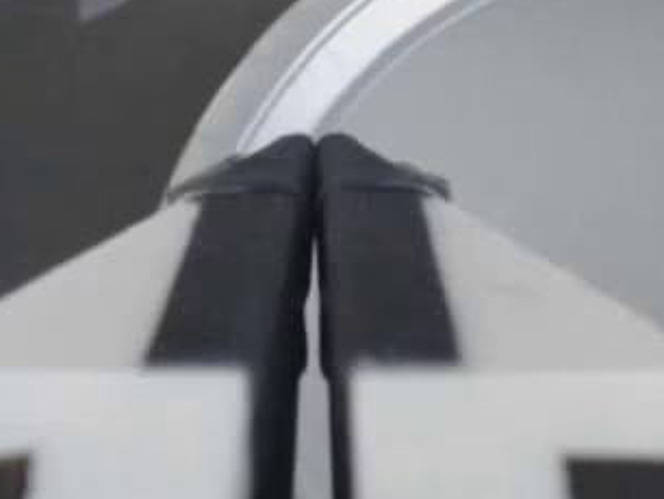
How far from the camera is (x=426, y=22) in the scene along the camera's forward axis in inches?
16.39

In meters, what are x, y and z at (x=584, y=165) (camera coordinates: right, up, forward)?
(0.067, 0.022, 0.370)

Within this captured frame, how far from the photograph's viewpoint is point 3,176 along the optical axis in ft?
1.499

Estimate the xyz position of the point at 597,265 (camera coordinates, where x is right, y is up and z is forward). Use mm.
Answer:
(68, -4, 355)

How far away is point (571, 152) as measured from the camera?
37.4 cm

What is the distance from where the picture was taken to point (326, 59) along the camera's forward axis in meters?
0.420

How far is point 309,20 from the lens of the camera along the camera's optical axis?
1.408 ft

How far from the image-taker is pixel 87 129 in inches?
17.82

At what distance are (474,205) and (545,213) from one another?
21 mm

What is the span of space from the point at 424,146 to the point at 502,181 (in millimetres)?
28

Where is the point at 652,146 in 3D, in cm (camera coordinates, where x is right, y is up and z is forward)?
(8.4, 2.7, 36.5)

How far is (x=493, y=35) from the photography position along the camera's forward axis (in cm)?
40.5

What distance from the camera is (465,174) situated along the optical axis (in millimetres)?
384

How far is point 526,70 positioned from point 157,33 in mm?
135

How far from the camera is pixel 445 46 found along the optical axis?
41.0cm

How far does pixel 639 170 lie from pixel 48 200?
19.0 centimetres
